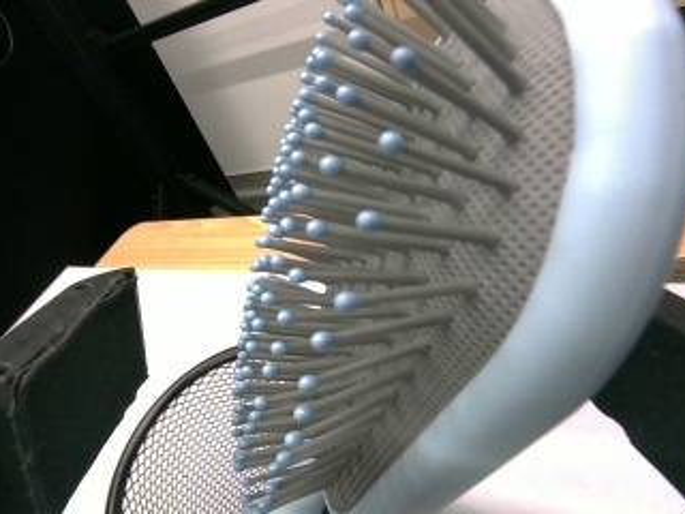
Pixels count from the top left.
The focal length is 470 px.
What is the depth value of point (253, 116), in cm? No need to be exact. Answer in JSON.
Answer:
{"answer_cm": 151}
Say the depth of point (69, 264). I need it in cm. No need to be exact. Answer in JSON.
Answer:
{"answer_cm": 129}
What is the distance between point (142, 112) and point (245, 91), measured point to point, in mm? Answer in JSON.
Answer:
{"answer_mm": 324}
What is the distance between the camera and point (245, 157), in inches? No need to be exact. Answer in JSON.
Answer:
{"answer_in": 65}
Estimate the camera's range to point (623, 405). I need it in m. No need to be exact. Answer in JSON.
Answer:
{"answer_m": 0.08}
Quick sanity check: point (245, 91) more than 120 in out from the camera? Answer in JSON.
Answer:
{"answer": false}
